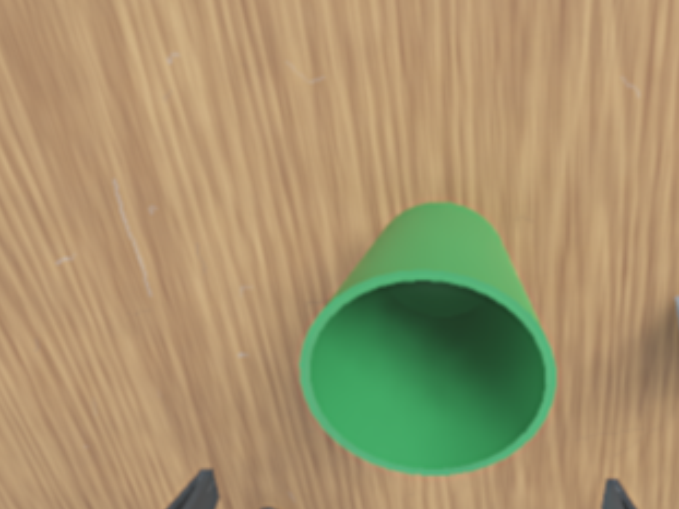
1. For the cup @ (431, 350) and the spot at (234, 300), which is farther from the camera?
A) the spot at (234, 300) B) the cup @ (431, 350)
A)
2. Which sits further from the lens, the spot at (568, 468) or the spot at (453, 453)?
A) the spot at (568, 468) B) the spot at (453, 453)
A)
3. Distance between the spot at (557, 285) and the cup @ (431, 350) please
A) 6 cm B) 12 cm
A)
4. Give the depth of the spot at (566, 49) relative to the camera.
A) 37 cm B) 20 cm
B)
